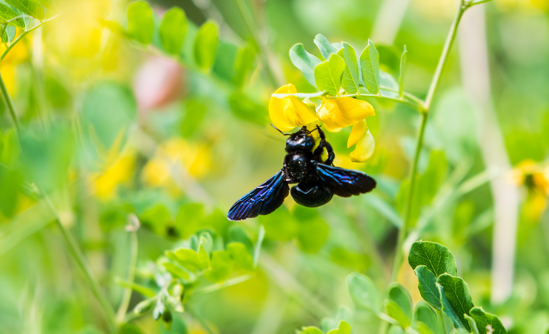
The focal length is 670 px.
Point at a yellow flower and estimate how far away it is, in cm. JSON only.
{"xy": [347, 117], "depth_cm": 16.8}
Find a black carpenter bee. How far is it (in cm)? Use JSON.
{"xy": [306, 178], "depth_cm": 18.8}
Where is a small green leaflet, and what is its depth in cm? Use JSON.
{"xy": [370, 67], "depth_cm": 16.4}
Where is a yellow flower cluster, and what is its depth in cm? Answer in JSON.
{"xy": [328, 115], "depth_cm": 16.9}
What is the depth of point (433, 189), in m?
0.220
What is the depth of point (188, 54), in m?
0.231
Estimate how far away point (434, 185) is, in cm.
22.0
